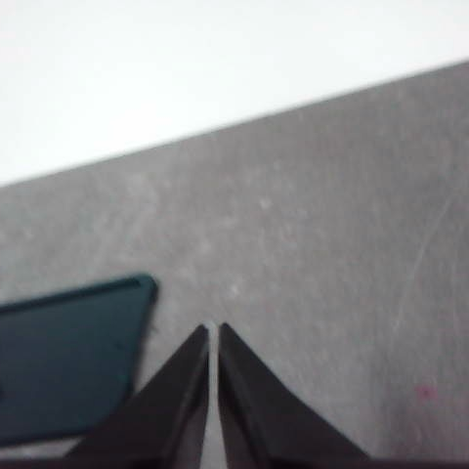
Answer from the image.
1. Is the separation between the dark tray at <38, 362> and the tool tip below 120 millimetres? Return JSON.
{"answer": false}
